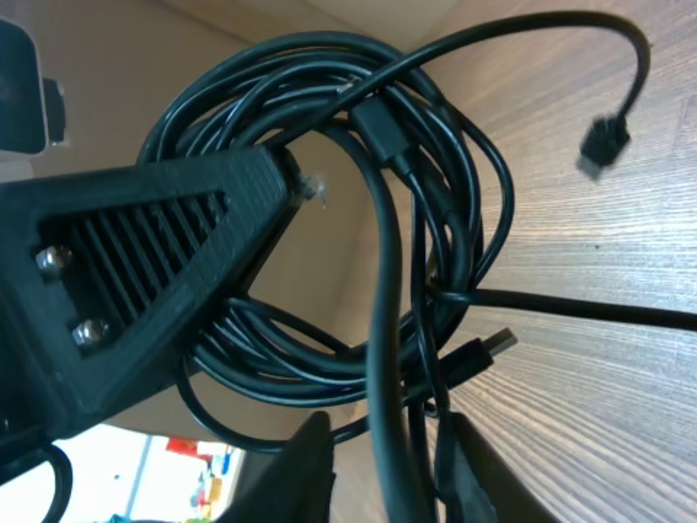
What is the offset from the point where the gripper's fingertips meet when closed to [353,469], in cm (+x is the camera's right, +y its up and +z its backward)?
(0.0, -23.8, -52.3)

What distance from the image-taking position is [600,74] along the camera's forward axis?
14.76 inches

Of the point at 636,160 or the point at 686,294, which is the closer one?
the point at 686,294

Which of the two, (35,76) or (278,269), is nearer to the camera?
(35,76)

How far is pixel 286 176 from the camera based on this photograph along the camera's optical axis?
11.6 cm

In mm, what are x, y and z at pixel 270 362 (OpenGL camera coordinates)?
(-21, -27, -130)

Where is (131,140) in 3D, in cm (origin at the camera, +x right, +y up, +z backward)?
(-34.8, 19.6, -79.0)

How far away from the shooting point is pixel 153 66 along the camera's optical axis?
790mm

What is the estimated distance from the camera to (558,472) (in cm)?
31.2

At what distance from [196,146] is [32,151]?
7.4 centimetres

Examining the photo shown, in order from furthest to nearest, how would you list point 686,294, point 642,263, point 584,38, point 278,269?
1. point 278,269
2. point 584,38
3. point 642,263
4. point 686,294

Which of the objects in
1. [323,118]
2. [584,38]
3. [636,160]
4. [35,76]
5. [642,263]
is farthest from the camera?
[584,38]

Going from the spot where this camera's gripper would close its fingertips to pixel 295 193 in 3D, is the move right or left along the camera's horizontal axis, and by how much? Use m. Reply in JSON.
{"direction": "left", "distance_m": 0.021}

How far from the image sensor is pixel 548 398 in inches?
13.28

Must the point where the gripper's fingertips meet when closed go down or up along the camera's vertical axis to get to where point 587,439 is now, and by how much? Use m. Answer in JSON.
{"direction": "down", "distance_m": 0.083}

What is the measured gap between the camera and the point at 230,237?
0.387 ft

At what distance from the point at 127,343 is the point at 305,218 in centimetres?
73.3

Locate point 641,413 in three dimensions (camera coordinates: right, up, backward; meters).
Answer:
(0.175, -0.091, -0.266)

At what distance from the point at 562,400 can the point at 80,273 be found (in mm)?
313

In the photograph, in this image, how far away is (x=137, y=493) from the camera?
2097 mm

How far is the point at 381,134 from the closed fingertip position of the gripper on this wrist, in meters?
0.06

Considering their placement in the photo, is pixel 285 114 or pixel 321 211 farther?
pixel 321 211

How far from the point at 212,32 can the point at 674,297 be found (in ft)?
2.60

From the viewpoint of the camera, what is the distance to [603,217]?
0.33 meters

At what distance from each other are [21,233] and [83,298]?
2.2 cm

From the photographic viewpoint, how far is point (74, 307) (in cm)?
12.1

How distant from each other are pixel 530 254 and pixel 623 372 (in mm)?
139
